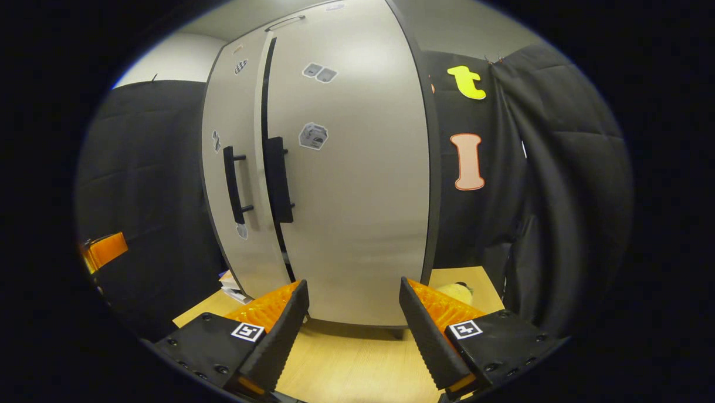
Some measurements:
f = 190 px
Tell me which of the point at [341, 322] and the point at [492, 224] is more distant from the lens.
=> the point at [492, 224]
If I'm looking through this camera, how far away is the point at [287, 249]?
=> ~13.3 inches
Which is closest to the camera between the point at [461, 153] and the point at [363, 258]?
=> the point at [363, 258]
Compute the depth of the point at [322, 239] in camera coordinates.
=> ~12.4 inches
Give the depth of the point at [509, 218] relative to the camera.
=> ~27.8 inches
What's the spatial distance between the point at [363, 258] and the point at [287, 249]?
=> ~6.0 inches
